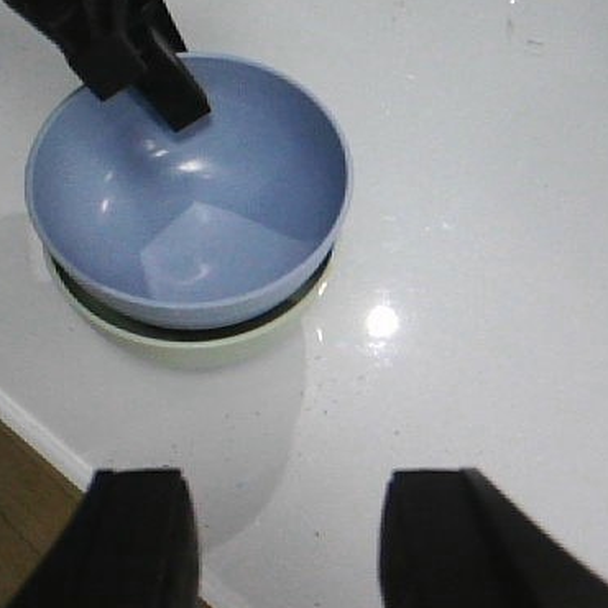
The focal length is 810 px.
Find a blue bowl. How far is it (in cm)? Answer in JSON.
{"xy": [193, 229], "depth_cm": 40.5}
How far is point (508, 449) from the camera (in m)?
0.374
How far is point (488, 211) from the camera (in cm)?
45.3
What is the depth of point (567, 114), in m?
0.498
